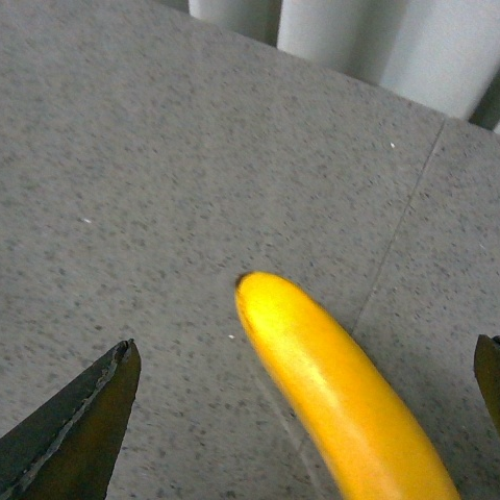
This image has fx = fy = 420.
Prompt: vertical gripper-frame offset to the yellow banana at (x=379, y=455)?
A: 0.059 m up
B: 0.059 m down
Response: B

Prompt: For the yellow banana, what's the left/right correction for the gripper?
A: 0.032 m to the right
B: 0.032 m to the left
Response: A

